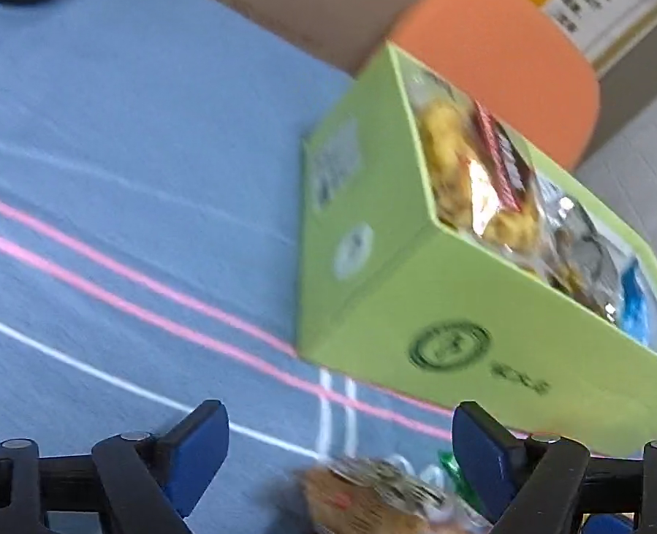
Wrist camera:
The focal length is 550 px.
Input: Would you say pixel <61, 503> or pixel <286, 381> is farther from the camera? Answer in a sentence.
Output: Pixel <286, 381> lies farther out.
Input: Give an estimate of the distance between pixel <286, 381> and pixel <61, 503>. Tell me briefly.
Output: 0.140 metres
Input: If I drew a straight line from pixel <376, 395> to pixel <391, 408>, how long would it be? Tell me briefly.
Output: Straight line: 0.009 metres.
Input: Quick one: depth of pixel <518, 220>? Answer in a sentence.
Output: It's 0.257 metres away.
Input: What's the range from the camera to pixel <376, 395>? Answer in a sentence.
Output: It's roughly 0.246 metres from the lens.
